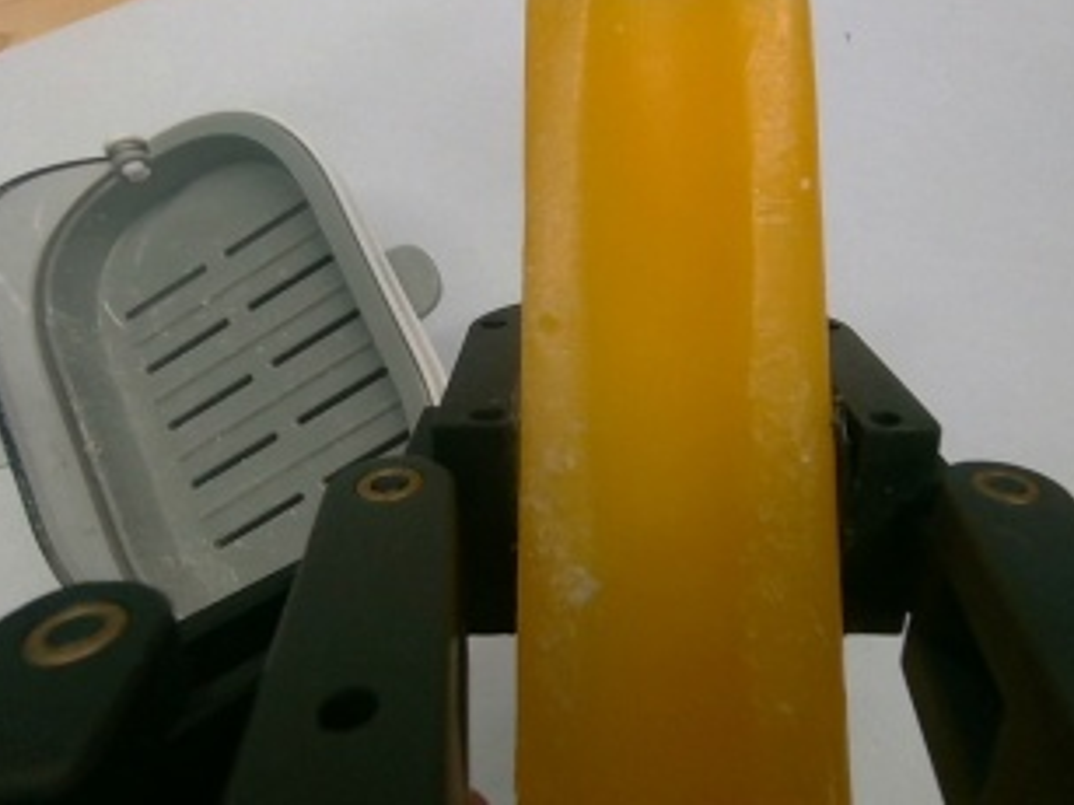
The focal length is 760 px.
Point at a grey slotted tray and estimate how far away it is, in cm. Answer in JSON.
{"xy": [243, 369], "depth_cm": 18.8}
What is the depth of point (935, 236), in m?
0.243
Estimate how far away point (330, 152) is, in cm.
24.0
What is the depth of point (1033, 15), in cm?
26.9
